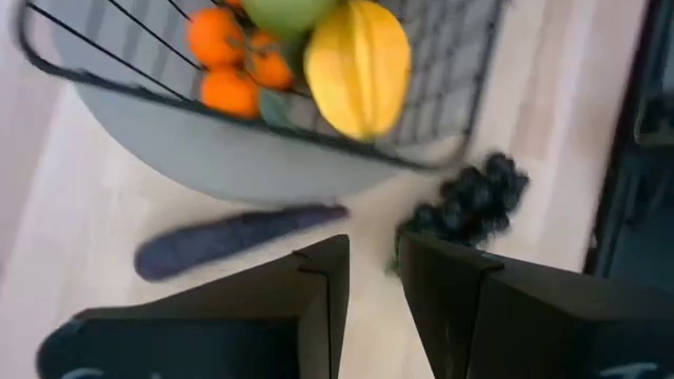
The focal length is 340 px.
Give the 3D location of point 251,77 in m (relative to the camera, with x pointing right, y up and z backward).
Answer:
(-0.076, 0.100, -0.293)

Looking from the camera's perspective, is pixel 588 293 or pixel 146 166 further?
pixel 146 166

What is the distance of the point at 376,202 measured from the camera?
0.352 metres

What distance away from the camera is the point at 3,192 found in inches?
12.40

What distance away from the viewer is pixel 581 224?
35.5 centimetres

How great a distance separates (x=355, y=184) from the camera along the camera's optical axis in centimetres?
34.4

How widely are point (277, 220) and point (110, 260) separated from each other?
0.170 m

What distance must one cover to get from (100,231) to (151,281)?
75mm

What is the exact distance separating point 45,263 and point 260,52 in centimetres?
28.2

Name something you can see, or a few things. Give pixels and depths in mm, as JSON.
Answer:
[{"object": "purple eggplant", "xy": [233, 237], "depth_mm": 316}]

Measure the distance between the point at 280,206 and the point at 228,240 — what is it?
58mm

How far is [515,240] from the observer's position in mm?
343

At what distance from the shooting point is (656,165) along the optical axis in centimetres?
35.5

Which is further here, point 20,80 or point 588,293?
point 20,80

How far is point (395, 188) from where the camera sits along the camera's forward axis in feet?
1.171

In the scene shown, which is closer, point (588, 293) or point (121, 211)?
point (588, 293)

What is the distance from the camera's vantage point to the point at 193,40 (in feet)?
0.894

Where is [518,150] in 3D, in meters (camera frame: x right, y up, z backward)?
(0.187, 0.045, -0.354)
